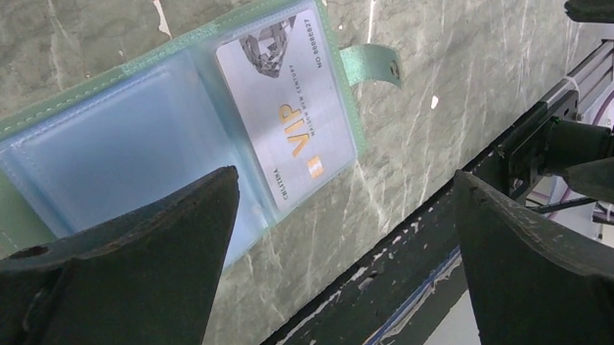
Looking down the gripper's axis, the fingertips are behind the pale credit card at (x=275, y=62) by 6 centimeters.
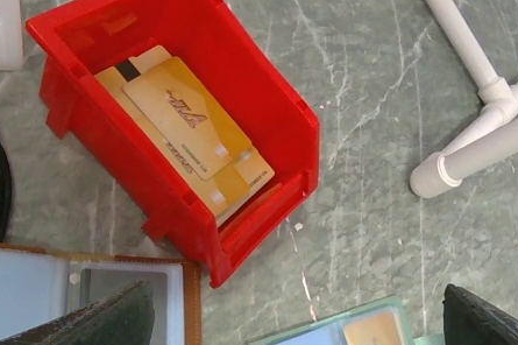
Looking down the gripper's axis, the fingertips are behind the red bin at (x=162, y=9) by 25 centimeters.
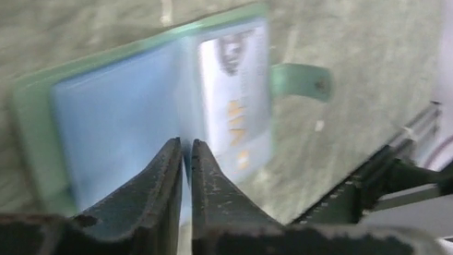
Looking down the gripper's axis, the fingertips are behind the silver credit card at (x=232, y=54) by 8 centimeters.
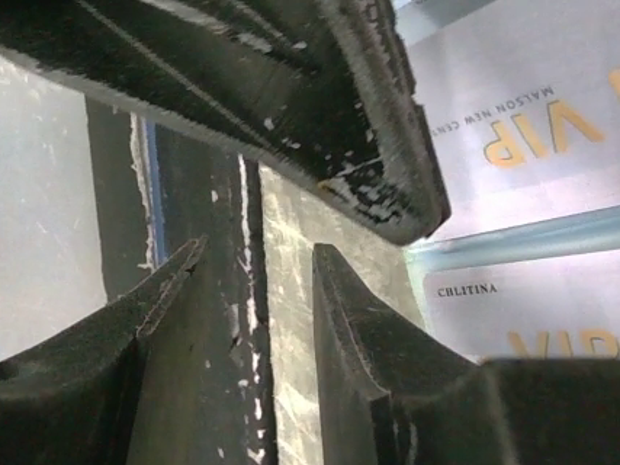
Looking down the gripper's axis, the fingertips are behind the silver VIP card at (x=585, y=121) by 2 centimeters.
